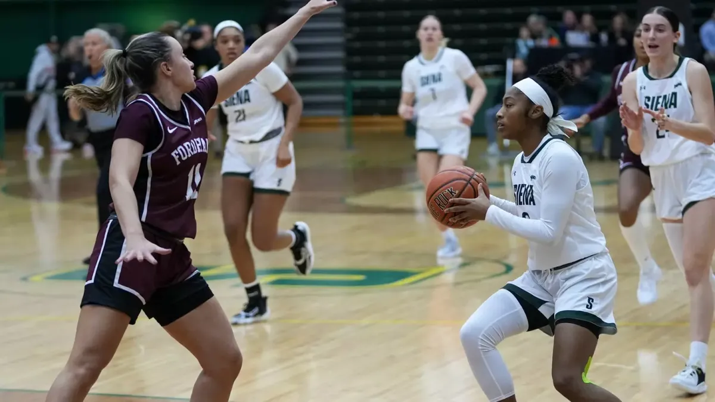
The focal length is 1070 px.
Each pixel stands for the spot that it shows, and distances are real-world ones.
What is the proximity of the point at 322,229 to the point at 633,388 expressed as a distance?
5.97 metres

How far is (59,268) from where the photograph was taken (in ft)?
31.1

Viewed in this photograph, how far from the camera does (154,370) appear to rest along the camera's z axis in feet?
20.5

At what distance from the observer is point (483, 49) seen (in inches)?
924

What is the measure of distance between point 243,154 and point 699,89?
3102mm

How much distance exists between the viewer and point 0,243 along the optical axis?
1089 cm

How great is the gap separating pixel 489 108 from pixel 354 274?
11334 mm

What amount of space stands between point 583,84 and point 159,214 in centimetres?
1386

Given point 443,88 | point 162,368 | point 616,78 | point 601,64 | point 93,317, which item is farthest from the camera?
point 601,64

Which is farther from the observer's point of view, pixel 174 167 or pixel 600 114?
pixel 600 114

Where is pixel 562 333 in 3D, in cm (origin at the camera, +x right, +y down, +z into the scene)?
(81, 53, 425)

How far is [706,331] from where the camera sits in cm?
560

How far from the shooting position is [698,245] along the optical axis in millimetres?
5664

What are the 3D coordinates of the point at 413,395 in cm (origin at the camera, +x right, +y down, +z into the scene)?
(30, 102, 564)

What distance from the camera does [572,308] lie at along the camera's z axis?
14.1 ft

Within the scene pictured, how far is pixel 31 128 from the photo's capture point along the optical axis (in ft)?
67.8

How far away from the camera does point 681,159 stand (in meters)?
6.00

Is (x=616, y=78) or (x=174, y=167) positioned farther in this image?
(x=616, y=78)

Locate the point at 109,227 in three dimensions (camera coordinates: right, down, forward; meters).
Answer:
(-0.98, 0.11, 4.21)

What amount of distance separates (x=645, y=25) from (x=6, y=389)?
4.03 meters

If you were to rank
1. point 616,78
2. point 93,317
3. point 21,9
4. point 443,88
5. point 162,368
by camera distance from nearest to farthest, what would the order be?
point 93,317 < point 162,368 < point 616,78 < point 443,88 < point 21,9

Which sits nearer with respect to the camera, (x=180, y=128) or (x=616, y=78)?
(x=180, y=128)

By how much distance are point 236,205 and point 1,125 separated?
13668 mm
